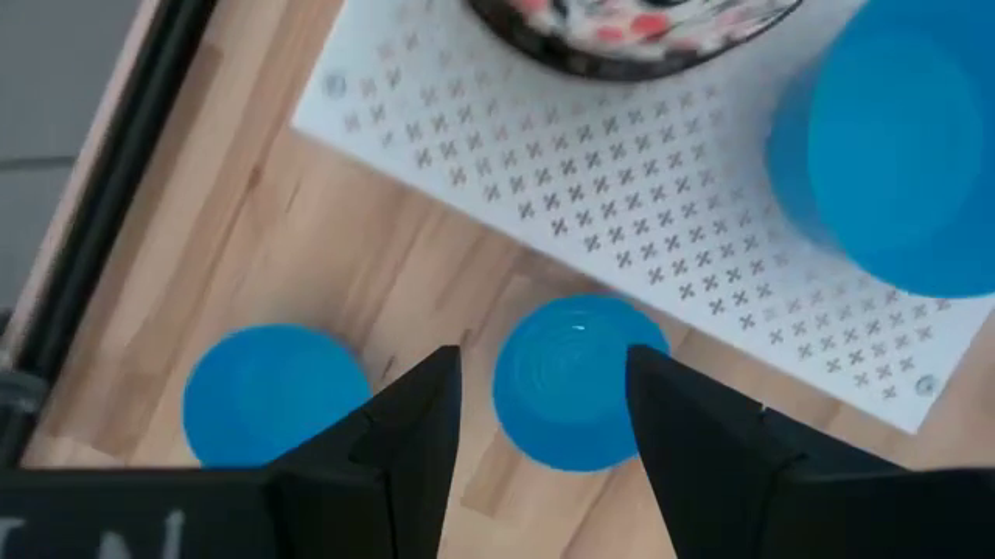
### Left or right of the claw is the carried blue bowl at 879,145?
right

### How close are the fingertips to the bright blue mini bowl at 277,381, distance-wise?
297 mm

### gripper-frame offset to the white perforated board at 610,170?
right by 36 mm; up by 28 mm; forward by 125 mm

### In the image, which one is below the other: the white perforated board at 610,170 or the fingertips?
the fingertips

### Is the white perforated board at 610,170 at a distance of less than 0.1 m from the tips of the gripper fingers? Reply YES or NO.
NO

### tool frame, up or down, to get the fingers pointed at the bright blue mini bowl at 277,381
down

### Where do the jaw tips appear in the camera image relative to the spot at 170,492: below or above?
above

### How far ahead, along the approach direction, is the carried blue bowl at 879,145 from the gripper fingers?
126 mm

